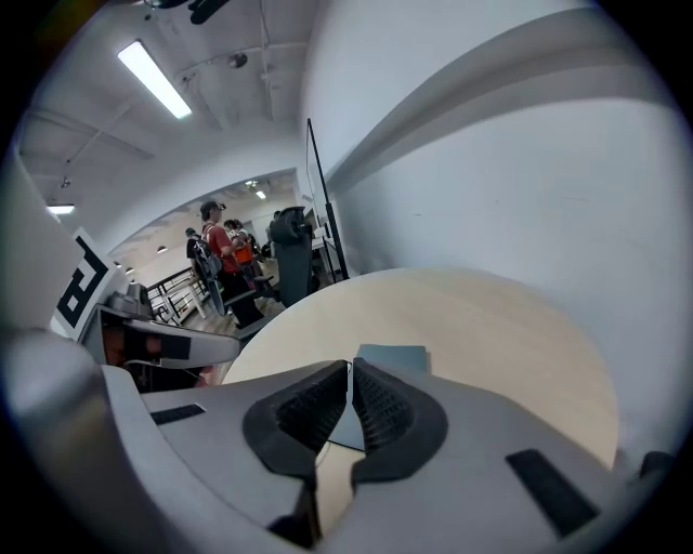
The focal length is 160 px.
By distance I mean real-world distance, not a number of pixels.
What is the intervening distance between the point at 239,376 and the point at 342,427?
33.6 cm

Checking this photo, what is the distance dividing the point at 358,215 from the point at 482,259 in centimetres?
136.2

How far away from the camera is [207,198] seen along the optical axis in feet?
8.38

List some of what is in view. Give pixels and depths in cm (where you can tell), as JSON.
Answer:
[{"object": "white wall", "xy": [521, 183]}, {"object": "notebook", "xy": [391, 356], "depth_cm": 33.7}]

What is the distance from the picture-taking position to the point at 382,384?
0.07 meters

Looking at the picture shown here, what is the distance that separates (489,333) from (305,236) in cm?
89.9

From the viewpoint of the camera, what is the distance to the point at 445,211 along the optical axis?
0.72 m

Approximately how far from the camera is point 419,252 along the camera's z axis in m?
1.02

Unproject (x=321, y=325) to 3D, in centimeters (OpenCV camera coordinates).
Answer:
(-9.3, 16.3, 53.6)

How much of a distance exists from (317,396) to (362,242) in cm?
189.7

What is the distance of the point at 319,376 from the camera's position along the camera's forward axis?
0.08 metres

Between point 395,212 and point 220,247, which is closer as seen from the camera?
point 395,212

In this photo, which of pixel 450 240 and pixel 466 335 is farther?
pixel 450 240

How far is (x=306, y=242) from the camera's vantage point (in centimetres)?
88.4

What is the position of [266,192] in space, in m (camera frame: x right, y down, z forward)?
(-2.198, -2.299, 3.850)

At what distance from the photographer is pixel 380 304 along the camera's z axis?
0.57 m

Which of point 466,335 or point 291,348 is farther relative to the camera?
point 291,348

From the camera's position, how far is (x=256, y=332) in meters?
0.67
